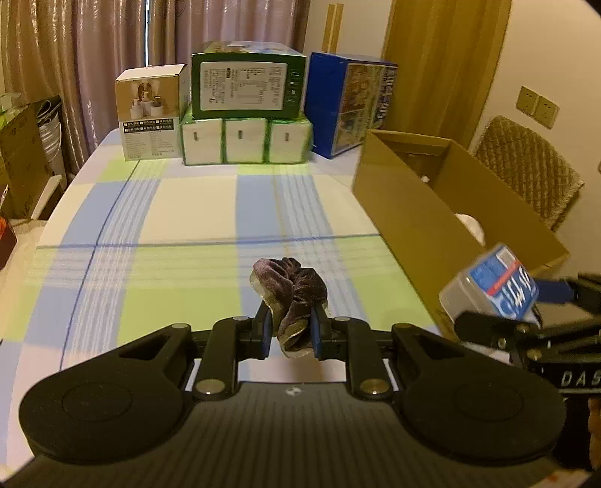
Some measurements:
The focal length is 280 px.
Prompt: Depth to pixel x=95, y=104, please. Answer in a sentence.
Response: Pixel x=95, y=104 appears at a camera distance of 114.6 cm.

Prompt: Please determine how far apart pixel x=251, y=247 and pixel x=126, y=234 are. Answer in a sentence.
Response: Pixel x=126, y=234 lies at a distance from pixel x=251, y=247 of about 19.8 cm.

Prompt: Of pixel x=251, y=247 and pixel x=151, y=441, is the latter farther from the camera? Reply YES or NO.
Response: NO

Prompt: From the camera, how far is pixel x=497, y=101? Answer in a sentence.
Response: Pixel x=497, y=101 lies at roughly 75.2 cm from the camera.

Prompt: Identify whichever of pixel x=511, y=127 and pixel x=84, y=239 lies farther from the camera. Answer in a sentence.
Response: Ranking pixel x=511, y=127 and pixel x=84, y=239 by depth, the farther comes out as pixel x=511, y=127.

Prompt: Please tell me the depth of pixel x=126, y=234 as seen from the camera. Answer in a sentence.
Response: From where the picture was taken, pixel x=126, y=234 is about 37.5 cm away.

